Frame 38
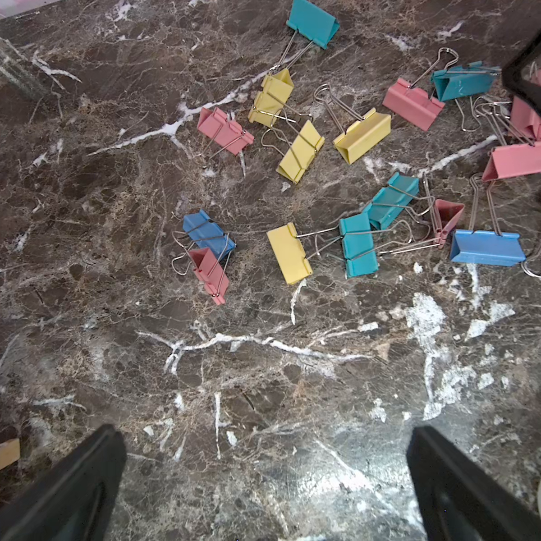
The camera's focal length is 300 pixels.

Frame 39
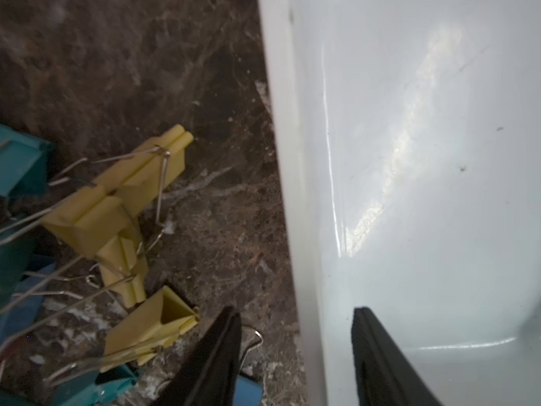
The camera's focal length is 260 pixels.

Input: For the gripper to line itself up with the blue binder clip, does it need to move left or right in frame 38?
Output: right
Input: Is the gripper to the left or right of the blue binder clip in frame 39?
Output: right
